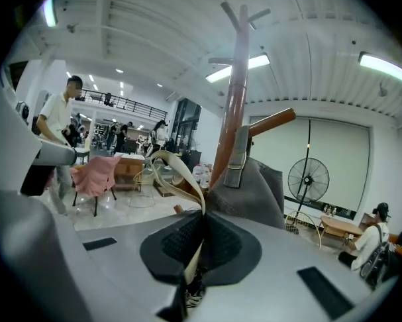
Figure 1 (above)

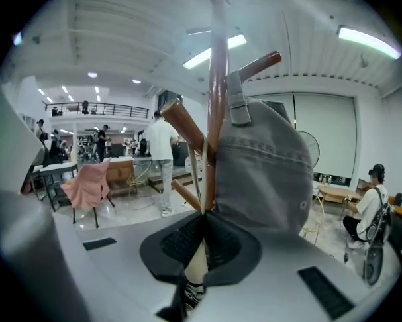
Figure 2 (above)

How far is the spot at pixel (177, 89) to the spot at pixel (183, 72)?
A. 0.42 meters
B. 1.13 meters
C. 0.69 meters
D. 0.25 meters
C
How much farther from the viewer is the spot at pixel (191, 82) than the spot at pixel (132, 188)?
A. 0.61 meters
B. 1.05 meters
A
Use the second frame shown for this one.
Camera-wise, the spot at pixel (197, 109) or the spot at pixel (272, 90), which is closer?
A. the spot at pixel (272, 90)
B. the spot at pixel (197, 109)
A
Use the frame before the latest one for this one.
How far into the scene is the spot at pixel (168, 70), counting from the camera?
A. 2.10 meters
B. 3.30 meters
A
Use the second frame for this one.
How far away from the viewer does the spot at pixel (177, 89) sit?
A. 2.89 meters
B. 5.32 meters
A
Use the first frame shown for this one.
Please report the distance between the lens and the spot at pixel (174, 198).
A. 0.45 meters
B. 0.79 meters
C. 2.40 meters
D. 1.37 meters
C
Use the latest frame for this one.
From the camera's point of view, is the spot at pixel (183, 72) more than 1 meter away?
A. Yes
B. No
A
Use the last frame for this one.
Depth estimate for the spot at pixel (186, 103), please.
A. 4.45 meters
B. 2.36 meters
A
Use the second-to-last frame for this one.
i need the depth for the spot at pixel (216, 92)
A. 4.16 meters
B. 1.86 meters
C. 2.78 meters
C
